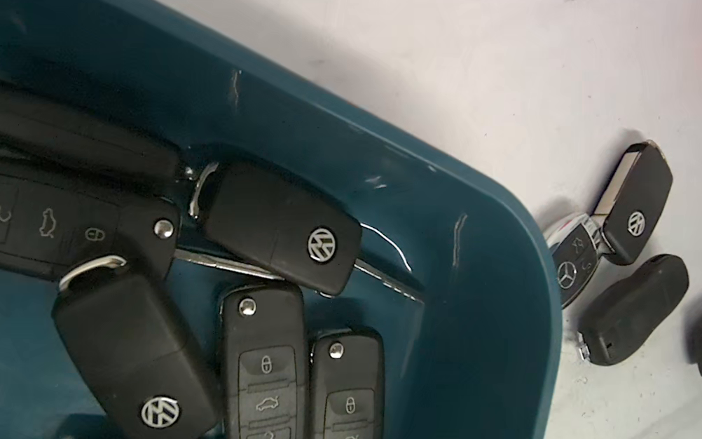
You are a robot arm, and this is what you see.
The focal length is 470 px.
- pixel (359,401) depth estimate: 18.9cm
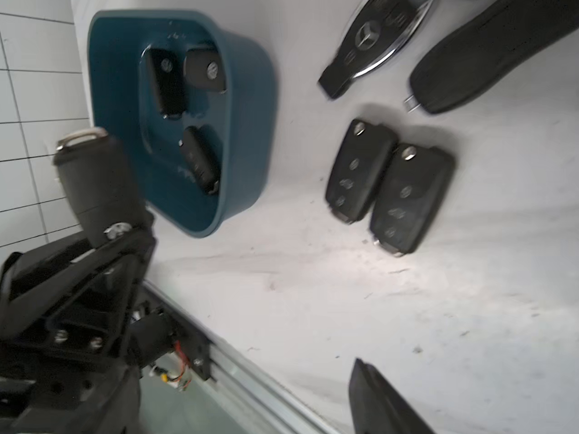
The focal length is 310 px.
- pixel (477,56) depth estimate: 15.9cm
